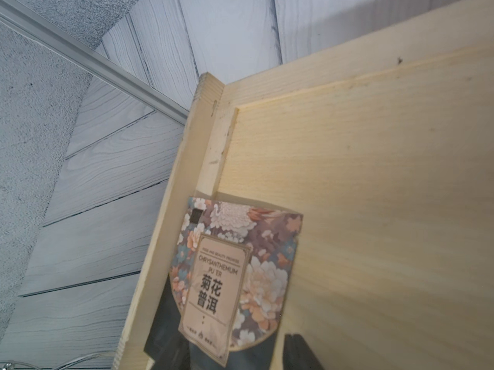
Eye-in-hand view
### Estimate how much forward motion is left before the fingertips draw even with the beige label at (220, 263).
3.6 cm

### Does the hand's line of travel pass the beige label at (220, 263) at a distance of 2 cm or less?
yes

